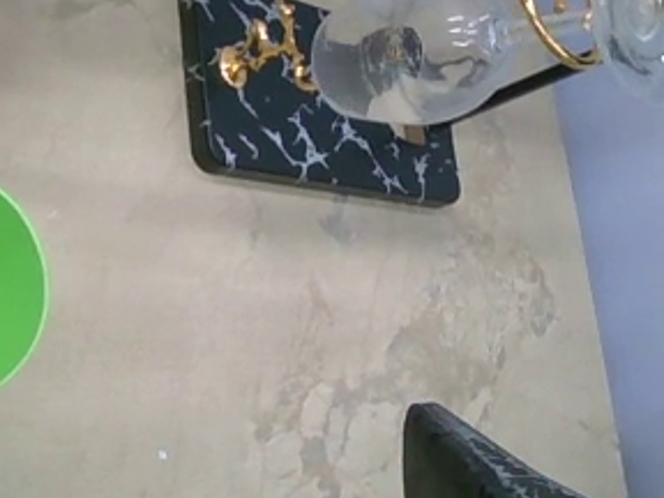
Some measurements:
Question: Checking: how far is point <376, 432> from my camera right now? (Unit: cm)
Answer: About 65.0 cm.

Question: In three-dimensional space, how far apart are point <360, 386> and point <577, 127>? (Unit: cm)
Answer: About 45.9 cm.

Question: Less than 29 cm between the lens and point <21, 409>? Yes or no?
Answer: no

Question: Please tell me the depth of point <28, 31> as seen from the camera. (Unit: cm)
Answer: About 51.6 cm.

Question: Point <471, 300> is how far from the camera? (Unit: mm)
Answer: Depth: 768 mm.

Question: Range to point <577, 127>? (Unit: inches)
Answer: 38.3 in.

